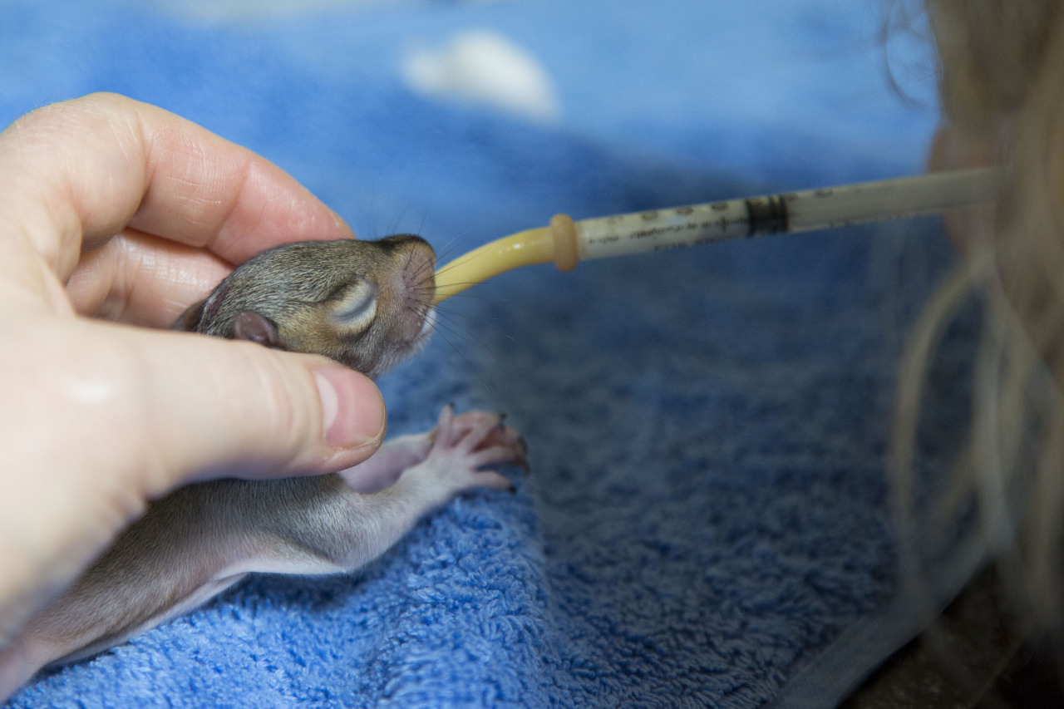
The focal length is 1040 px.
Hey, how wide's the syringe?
6 millimetres, roughly.
